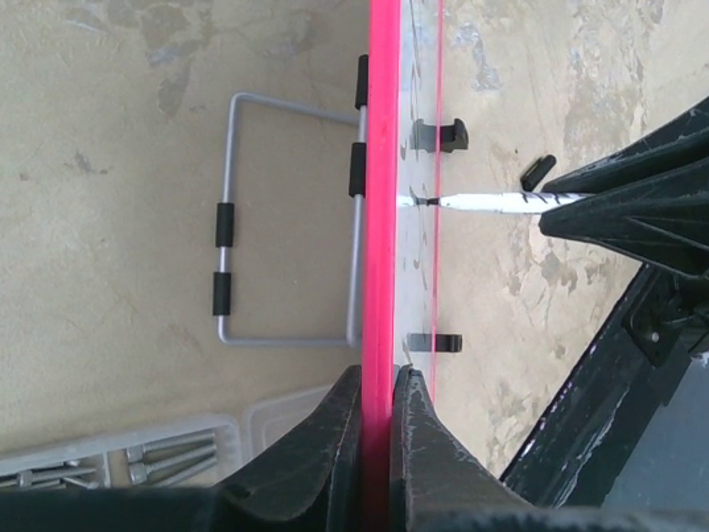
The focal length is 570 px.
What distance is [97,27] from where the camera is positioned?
1.075ft

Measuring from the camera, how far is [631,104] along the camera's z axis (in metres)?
0.543

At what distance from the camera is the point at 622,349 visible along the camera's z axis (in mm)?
519

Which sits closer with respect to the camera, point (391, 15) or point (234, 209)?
point (391, 15)

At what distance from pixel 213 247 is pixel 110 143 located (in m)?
0.079

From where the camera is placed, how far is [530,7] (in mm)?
481

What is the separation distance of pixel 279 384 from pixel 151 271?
10.4 cm

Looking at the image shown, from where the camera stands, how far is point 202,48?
13.88 inches

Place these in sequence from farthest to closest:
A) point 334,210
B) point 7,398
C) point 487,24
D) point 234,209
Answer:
point 487,24
point 334,210
point 234,209
point 7,398

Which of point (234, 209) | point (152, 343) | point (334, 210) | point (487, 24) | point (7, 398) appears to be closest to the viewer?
point (7, 398)

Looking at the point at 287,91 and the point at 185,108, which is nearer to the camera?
the point at 185,108

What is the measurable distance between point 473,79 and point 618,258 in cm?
22.7

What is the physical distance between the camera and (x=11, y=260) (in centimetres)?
30.6

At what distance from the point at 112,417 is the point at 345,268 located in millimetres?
165

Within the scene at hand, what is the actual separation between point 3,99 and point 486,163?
0.319 metres

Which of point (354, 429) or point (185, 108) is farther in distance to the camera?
point (185, 108)

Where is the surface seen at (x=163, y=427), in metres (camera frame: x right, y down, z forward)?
(-0.109, 0.093, 0.334)

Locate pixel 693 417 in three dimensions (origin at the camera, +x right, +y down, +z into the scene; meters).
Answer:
(0.365, 0.163, 0.568)

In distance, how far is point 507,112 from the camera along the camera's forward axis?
1.528ft

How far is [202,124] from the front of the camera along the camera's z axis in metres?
0.351

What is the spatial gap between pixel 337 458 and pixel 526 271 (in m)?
0.414

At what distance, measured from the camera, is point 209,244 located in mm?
351

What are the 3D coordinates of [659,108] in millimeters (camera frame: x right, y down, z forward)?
(317, -164, 563)
